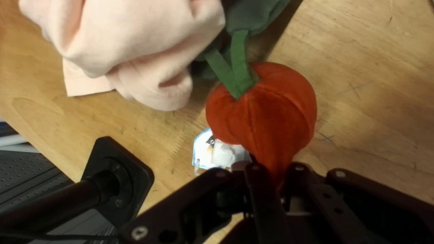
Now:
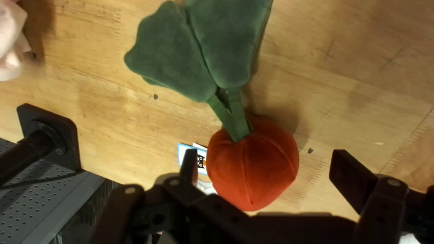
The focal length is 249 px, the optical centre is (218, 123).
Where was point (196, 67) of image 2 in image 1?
moved
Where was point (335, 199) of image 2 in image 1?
out of view
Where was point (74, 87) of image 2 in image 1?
[178, 137]
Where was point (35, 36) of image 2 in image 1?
hidden
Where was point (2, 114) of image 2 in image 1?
[72, 139]
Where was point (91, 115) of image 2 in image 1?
[180, 173]
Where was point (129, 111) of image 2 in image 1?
hidden
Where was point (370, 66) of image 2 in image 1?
out of view
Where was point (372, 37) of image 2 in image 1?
out of view
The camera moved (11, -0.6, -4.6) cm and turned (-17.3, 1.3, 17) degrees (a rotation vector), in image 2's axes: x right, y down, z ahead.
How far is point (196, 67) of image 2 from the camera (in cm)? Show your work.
Match in image 1: it moved, so can't triangulate
Depth ≈ 19.1 cm
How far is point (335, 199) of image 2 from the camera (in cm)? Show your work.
Match in image 1: out of view, so can't triangulate
Depth ≈ 25.9 cm
